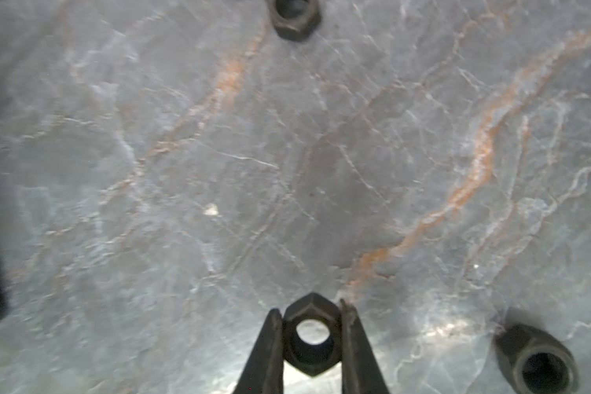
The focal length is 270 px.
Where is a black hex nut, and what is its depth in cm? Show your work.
Position in the image: (536, 361)
Edge pixels: (511, 384), (562, 344)
Size in pixels = √((562 − 511)² + (384 − 344)²) = 65 px
Actual size ≈ 2.2 cm
Depth = focal length × actual size ÷ size in pixels = 270 × 2.2 ÷ 65 = 9.1 cm
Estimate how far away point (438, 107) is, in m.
0.11
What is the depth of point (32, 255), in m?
0.14
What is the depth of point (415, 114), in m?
0.11
